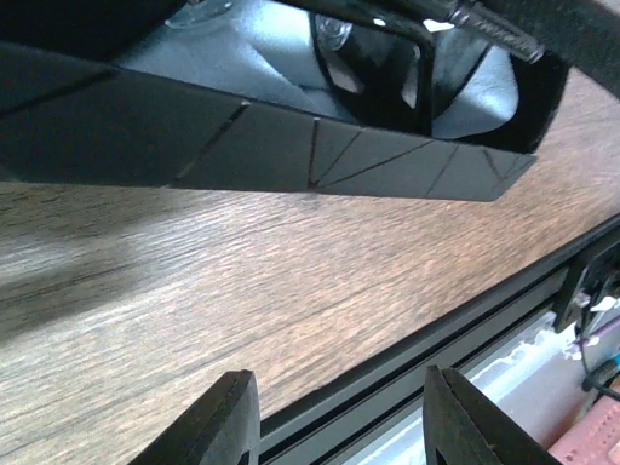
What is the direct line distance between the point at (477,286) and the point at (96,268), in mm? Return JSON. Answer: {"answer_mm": 185}
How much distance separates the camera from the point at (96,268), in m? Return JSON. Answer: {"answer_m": 0.102}
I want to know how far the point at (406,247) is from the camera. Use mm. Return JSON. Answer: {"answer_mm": 174}
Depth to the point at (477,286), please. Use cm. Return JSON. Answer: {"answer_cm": 23.4}
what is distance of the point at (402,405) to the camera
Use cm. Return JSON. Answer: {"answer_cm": 24.3}
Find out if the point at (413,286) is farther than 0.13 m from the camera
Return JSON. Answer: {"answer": true}
